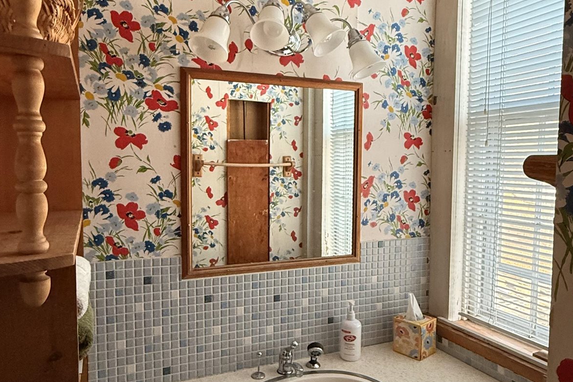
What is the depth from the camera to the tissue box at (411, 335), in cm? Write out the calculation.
Edge pixels: (424, 317), (424, 359)
Physical size across the line of sight ≈ 15.5 cm
Apparent size = 359 − 317 = 42 px
Focal length ≈ 450 px
Depth = focal length × physical size ÷ apparent size = 450 × 15.5 ÷ 42 = 166.1 cm
